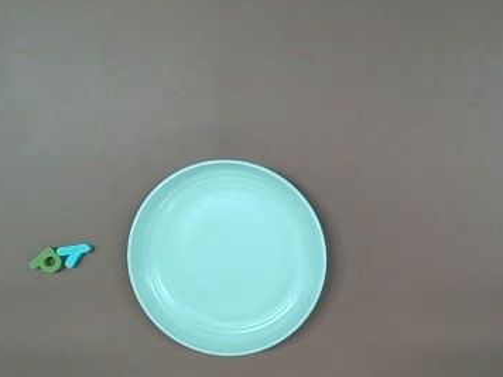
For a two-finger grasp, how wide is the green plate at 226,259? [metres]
0.20

